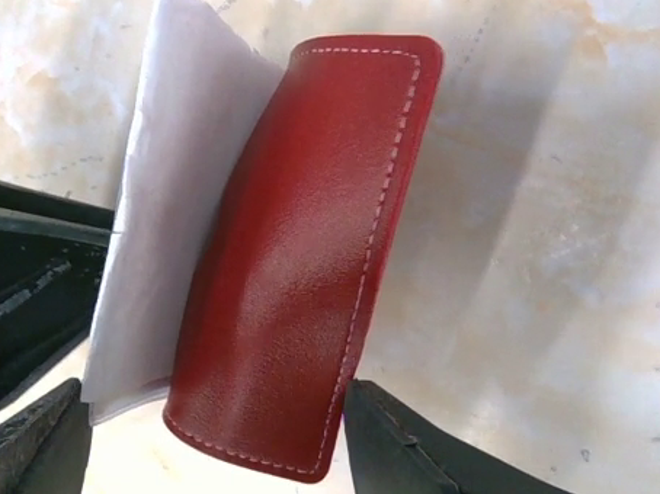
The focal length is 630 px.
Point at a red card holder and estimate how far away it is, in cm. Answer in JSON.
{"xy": [294, 256], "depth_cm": 14.3}
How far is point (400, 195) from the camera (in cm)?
13.5
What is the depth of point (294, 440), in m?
0.143
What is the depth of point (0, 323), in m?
0.182
